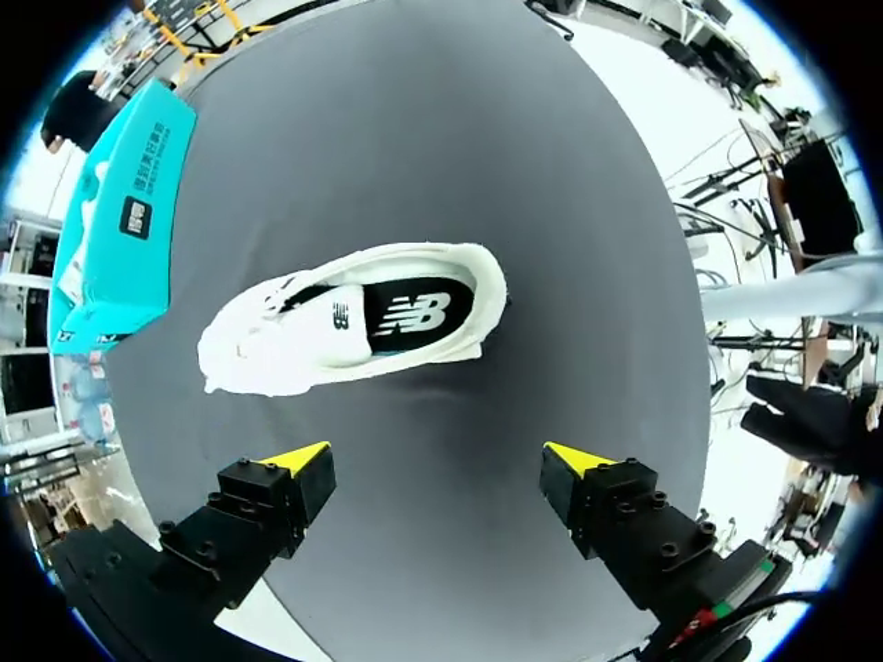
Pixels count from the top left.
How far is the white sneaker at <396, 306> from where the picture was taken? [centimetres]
22.1 centimetres.
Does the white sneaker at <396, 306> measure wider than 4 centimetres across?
Yes.
